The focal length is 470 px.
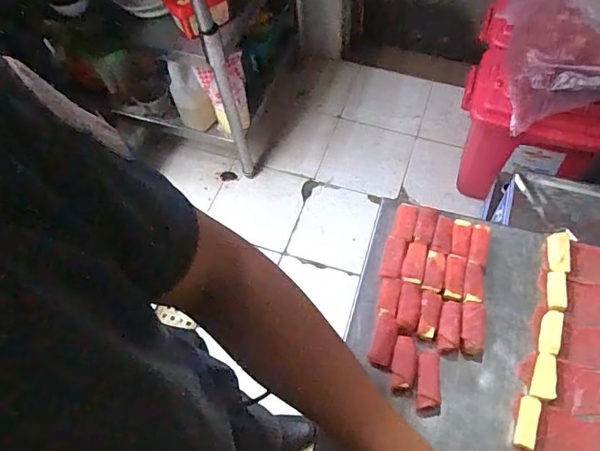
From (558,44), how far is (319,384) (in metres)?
1.038

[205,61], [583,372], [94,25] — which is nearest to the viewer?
[583,372]

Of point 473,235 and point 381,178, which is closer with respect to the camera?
point 473,235

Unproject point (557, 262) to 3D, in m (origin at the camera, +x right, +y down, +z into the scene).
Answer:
(0.298, 0.042, 0.523)

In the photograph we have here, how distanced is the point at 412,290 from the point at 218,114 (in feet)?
3.875

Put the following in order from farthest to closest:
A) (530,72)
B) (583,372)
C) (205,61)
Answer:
(205,61)
(530,72)
(583,372)

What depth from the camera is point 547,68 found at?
108.7cm

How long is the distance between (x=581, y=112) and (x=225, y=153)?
116.0 centimetres

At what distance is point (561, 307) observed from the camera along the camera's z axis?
1.633 ft

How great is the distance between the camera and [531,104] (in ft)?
3.785

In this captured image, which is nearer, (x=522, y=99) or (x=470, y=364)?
(x=470, y=364)

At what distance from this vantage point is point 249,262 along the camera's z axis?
15.54 inches

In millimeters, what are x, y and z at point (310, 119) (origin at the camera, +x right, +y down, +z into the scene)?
(47, -465, 2075)

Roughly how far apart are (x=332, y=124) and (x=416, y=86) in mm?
384

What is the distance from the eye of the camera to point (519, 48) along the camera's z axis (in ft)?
3.774

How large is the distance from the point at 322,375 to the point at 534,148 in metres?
1.159

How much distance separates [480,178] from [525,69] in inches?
16.49

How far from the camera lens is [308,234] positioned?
1655mm

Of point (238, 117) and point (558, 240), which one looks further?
point (238, 117)

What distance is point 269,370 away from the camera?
15.88 inches

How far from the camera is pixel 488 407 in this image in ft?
1.527

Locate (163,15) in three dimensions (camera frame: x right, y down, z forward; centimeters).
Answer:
(-37.1, -57.2, 132.5)

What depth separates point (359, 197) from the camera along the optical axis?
1.690 m
